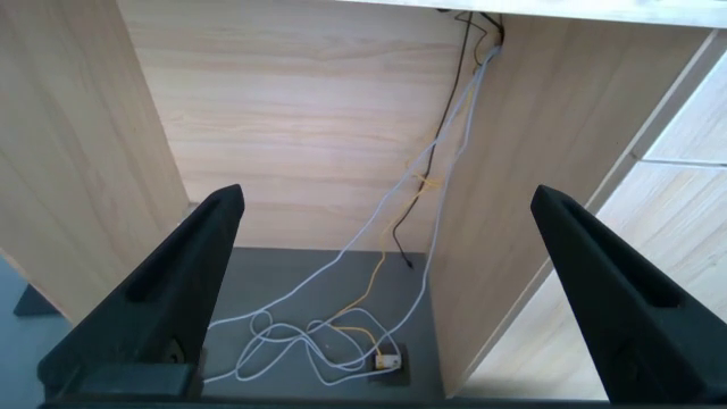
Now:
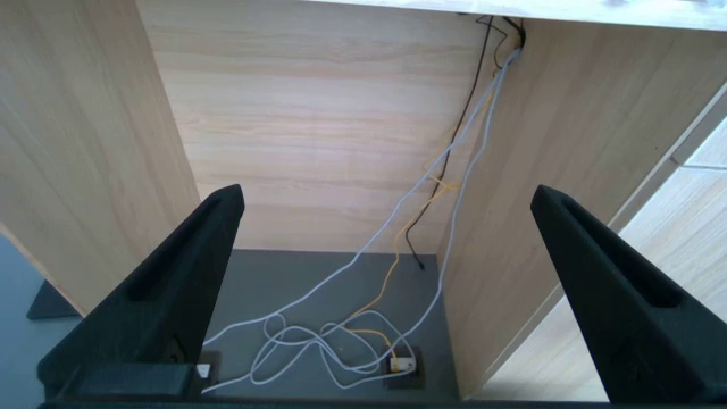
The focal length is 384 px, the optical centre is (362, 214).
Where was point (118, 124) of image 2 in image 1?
[97, 120]
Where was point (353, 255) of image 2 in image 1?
[338, 252]
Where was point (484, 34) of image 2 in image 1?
[464, 31]
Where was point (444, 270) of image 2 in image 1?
[428, 268]
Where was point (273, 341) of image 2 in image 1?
[259, 338]
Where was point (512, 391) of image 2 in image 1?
[496, 388]
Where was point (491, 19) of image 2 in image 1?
[470, 16]
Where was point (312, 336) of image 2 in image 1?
[298, 333]
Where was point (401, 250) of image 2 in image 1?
[388, 248]
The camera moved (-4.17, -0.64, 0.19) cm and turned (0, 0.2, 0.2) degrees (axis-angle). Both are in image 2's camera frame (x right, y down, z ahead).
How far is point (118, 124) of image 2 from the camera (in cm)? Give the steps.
Match in image 1: (97, 120)
Lens distortion: small
With the camera's turn undone = (97, 120) rotated by (0, -0.2, -0.2) degrees = (95, 121)
Disparity in x = 95 - 118 = -23 px
Pixels from centre = 95 - 362 = -267 px
Depth = (focal length * move right - pixels from centre * move ahead) / disparity = (384 * (-4.17) - (-267) * 0.19) / (-23) = (-1601.28 - (-50.73)) / (-23) = -1550.55 / (-23) = 67.4 cm
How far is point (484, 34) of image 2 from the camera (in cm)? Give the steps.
Match in image 1: (464, 31)
Lens distortion: small
With the camera's turn undone = (464, 31) rotated by (0, -0.2, -0.2) degrees = (462, 31)
Disparity in x = 462 - 484 = -22 px
Pixels from centre = 462 - 362 = 100 px
Depth = (focal length * move right - pixels from centre * move ahead) / disparity = (384 * (-4.17) - 100 * 0.19) / (-22) = (-1601.28 - 19) / (-22) = -1620.28 / (-22) = 73.6 cm
